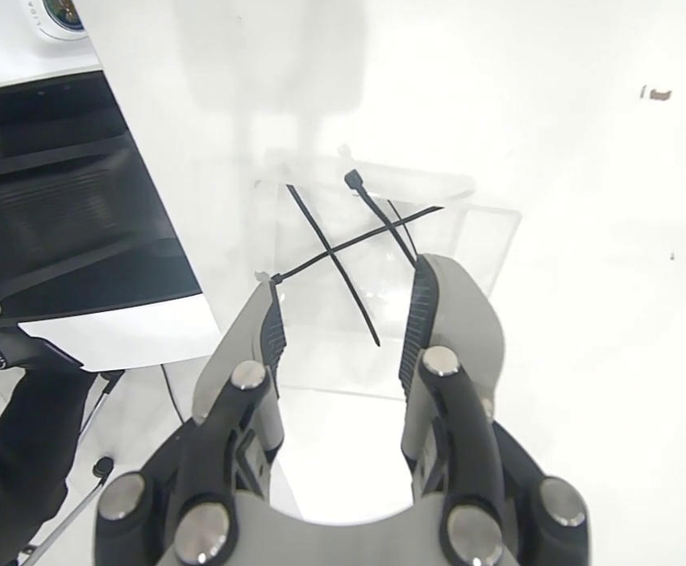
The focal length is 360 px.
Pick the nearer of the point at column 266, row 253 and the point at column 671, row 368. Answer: the point at column 266, row 253
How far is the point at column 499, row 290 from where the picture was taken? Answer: 0.182 m
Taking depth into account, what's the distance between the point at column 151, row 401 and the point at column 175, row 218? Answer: 1.188 m
